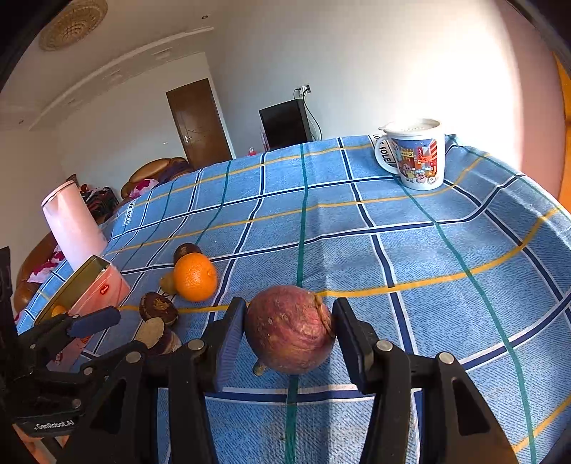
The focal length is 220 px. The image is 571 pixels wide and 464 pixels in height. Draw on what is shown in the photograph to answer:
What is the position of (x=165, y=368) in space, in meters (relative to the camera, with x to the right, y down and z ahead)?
(-0.047, 0.047, 0.065)

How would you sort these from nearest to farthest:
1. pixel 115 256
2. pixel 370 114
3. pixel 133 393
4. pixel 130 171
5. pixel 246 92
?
pixel 133 393
pixel 115 256
pixel 370 114
pixel 246 92
pixel 130 171

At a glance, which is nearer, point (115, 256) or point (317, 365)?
point (317, 365)

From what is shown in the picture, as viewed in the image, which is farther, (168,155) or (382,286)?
(168,155)

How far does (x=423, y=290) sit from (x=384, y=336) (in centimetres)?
5.5

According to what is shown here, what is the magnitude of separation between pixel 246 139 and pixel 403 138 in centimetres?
341.8

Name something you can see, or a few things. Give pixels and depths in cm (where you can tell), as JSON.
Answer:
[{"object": "reddish-purple passion fruit", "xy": [291, 328], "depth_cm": 9.3}, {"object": "pink-white cylinder", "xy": [73, 225]}, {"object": "blue checked tablecloth", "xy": [393, 250], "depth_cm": 19.2}]

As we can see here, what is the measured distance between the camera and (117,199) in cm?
328.4

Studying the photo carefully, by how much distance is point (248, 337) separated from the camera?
0.103 m

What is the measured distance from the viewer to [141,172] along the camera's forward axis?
3.121m

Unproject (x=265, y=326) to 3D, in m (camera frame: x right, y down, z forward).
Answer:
(-0.011, 0.037, 0.097)

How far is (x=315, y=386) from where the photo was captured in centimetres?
11.0

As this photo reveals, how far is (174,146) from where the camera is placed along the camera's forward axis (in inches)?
139.98

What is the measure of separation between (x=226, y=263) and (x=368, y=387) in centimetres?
20.7

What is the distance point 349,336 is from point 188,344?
6.7cm

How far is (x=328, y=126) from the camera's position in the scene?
1.449m

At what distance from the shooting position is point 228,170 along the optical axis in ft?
1.396

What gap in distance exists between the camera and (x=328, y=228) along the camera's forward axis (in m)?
0.243
